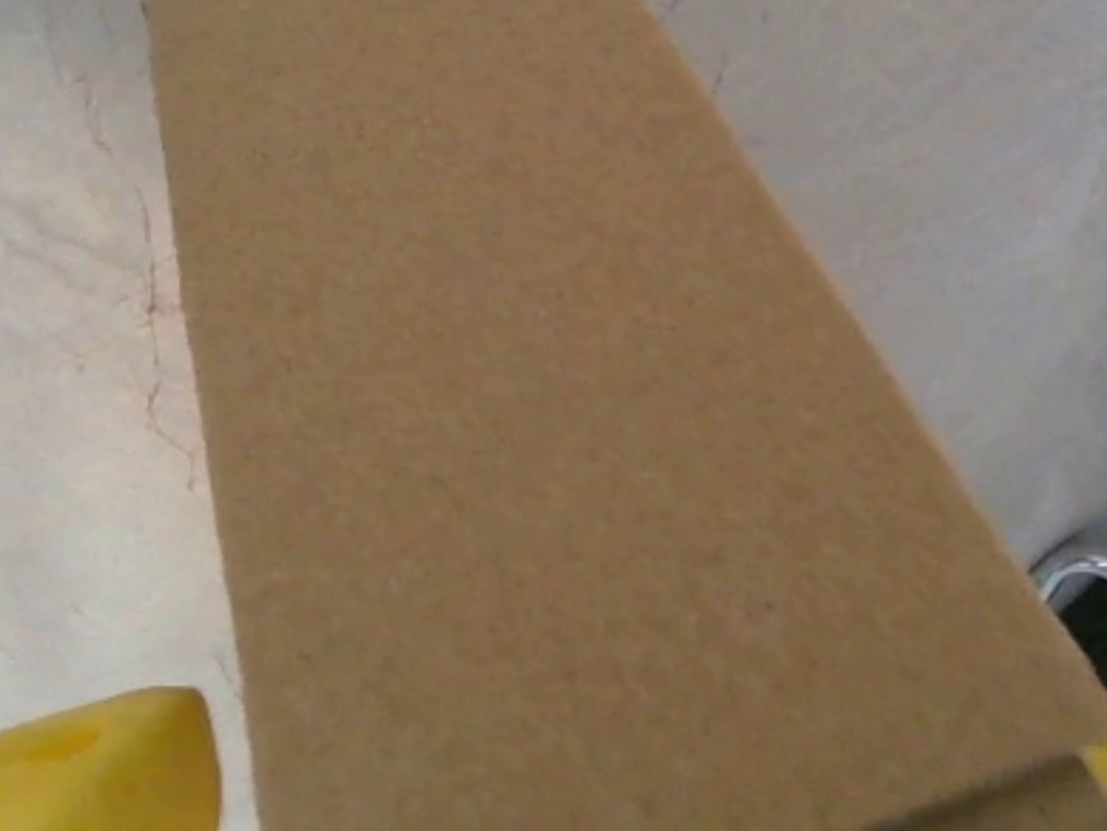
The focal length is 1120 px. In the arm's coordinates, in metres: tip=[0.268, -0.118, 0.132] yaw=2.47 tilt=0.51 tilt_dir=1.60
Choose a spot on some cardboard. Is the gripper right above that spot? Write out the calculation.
Cardboard: at (658, 690)
Going straight down, the gripper lands at: (320, 24)
Error right in the picture ≈ 0.000 m
Error up in the picture ≈ 0.033 m, ignoring height (the point only appears below the landing spot because of the viewpoint)
Picture right, in the arm's axes = (cos(yaw), sin(yaw)) = (cos(2.47), sin(2.47)) = (-0.783, 0.622)
Picture up, in the arm's axes = (-sin(yaw), cos(yaw)) = (-0.622, -0.783)
Move = error right × picture right + error up × picture up = 0.000 × (-0.783, 0.622) + 0.033 × (-0.622, -0.783) = (-0.021, -0.026) m
New position = tip + move = (0.268, -0.118) + (-0.021, -0.026) = (0.247, -0.144) m
Distance to move = √((-0.021)² + (-0.026)²) = 0.033 m
Lined up (within 0.02 m)? 0.033 ≥ 0.02, so no
